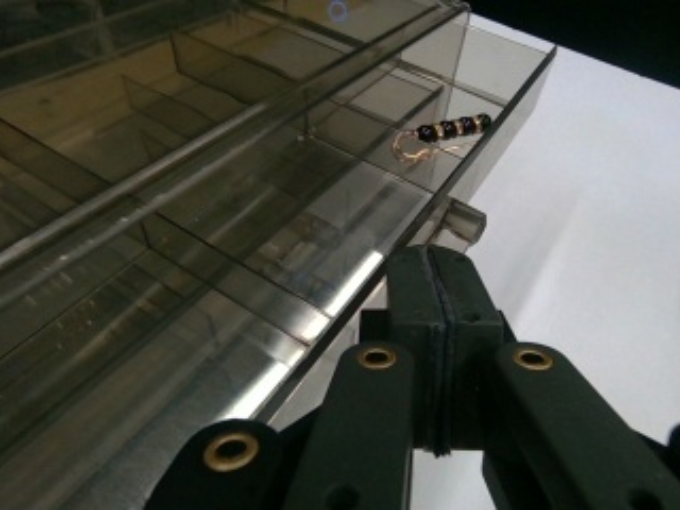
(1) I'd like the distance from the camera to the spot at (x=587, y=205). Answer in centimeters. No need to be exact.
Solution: around 26 cm
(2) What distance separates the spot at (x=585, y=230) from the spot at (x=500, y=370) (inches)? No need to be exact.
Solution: around 9 in
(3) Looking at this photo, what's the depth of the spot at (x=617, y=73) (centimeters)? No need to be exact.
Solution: around 38 cm
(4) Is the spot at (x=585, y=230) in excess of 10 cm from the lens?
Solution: yes
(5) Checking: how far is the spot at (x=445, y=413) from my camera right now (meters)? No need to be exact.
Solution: around 0.08 m
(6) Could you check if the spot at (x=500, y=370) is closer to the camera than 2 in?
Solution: no
